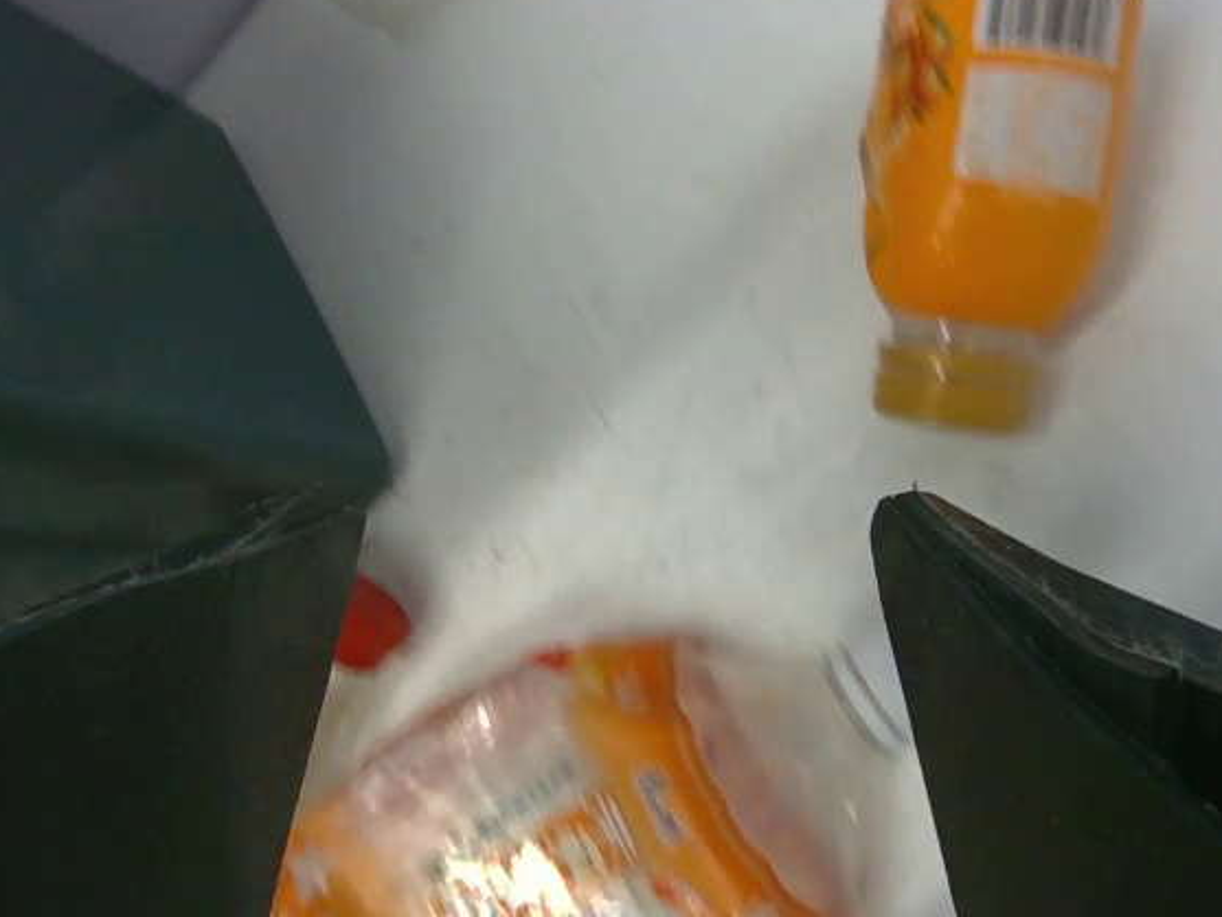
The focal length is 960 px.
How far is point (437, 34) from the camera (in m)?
0.39
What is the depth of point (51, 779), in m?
0.07
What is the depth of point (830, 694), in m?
0.27
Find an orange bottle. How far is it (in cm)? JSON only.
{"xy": [990, 143], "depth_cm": 22.0}
